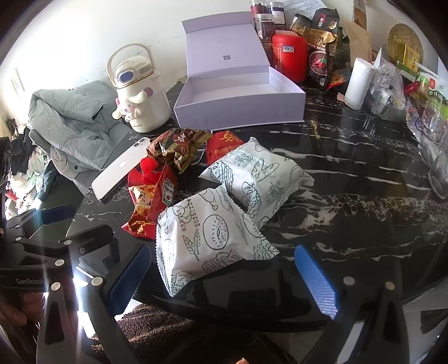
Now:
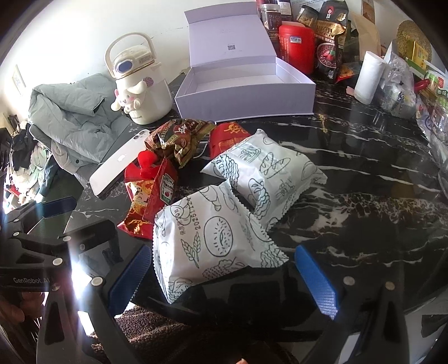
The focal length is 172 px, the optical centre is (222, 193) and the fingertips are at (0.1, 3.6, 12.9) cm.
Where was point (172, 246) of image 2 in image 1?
[174, 242]
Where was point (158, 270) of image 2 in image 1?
[161, 266]
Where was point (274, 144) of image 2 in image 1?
[265, 151]
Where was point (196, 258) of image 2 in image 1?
[196, 252]
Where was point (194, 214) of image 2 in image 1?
[194, 213]
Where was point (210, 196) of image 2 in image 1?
[208, 197]
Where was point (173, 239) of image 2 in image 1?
[176, 235]
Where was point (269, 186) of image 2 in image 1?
[260, 188]
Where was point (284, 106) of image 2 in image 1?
[276, 115]
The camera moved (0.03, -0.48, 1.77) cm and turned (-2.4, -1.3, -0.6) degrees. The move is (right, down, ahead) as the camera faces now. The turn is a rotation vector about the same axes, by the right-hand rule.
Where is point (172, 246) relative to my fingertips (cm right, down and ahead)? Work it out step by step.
Same point in image 1: (174, 242)
Lens distortion: too large to triangulate
Estimated depth ≈ 11.7 cm
Right of the camera ≈ -3.6 cm
Down from the camera ≈ 3.8 cm
From the fingertips = (right, down, depth) - fingertips = (-3.6, 3.8, 11.7) - (0.1, 3.6, 12.9) = (-3.7, 0.2, -1.2) cm
Between the fingers? maybe
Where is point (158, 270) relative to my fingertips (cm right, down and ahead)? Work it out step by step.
Same point in image 1: (161, 266)
Lens distortion: too large to triangulate
Estimated depth ≈ 12.9 cm
Right of the camera ≈ -5.5 cm
Down from the camera ≈ 6.6 cm
From the fingertips = (right, down, depth) - fingertips = (-5.5, 6.6, 12.9) - (0.1, 3.6, 12.9) = (-5.6, 3.0, 0.0) cm
Between the fingers? no
